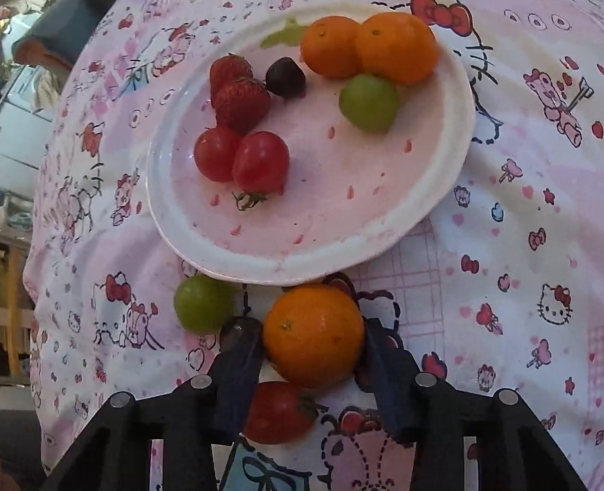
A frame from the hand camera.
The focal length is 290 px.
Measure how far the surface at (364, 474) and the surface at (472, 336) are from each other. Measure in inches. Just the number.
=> 2.9
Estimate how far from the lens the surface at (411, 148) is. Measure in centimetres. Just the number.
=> 13.0
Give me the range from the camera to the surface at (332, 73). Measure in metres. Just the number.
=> 0.149
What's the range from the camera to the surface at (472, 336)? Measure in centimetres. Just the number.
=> 9.8
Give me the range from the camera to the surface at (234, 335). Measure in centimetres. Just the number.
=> 13.0
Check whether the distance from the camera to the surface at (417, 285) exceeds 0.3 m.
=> no
